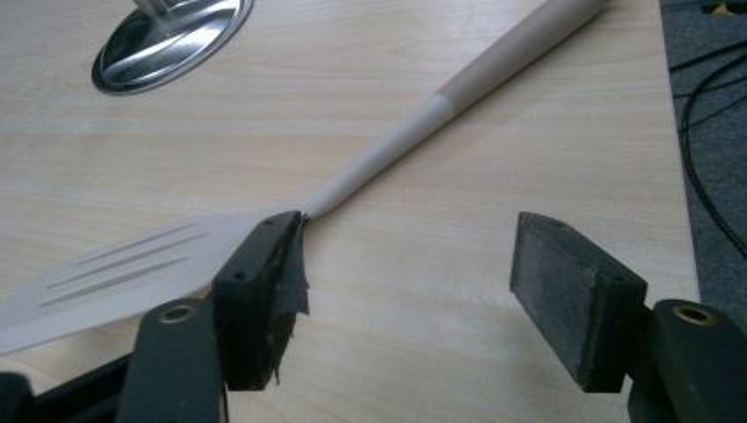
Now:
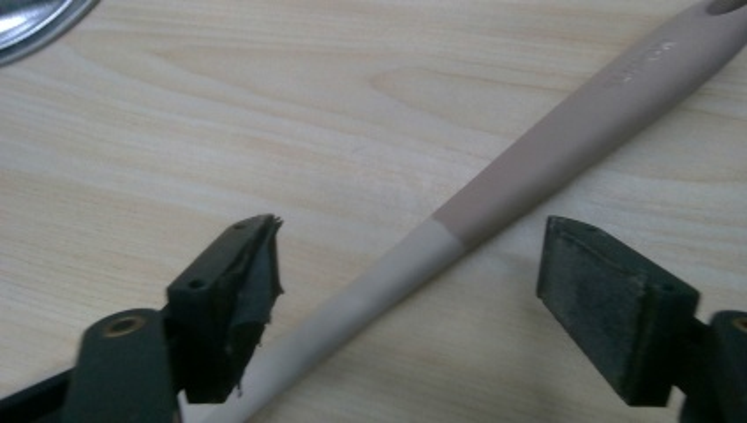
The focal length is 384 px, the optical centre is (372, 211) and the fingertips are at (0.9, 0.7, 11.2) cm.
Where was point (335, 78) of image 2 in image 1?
[371, 53]
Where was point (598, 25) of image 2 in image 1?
out of view
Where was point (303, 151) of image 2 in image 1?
[351, 92]
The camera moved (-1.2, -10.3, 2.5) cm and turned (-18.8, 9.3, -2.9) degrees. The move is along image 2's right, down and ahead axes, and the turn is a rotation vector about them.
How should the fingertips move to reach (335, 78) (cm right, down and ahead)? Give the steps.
Same point in image 1: (371, 53)
Lens distortion: small
With the camera's turn undone = (371, 53) rotated by (18.8, -9.3, 2.9) degrees = (314, -130)
Parallax in y = -130 - 78 = -208 px
Pixels from centre = -130 - 211 = -341 px
Depth = (focal length * move down - pixels from centre * move ahead) / parallax = (384 * (-10.3) - (-341) * 2.5) / (-208) = (-3955.2 - (-852.5)) / (-208) = -3102.7 / (-208) = 14.9 cm
Right of the camera = (x - centre x) * depth / focal length = (335 - 372) * 14.9 / 384 = -1.4 cm
Down from the camera = (y - centre y) * depth / focal length = (78 - 211) * 14.9 / 384 = -5.2 cm
From the fingertips = (right, down, depth) - fingertips = (-1.4, -5.2, 14.9) - (0.9, 0.7, 11.2) = (-2.3, -5.9, 3.7) cm
Between the fingers? no
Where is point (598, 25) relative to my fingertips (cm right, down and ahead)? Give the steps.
Same point in image 1: out of view, so can't triangulate
Depth ≈ 14.0 cm
Right of the camera = (x - centre x) * depth / focal length = (598 - 372) * 14.0 / 384 = 8.2 cm
Down from the camera = (y - centre y) * depth / focal length = (25 - 211) * 14.0 / 384 = -6.8 cm
From the fingertips = (right, down, depth) - fingertips = (8.2, -6.8, 14.0) - (0.9, 0.7, 11.2) = (7.3, -7.5, 2.8) cm
Between the fingers? no
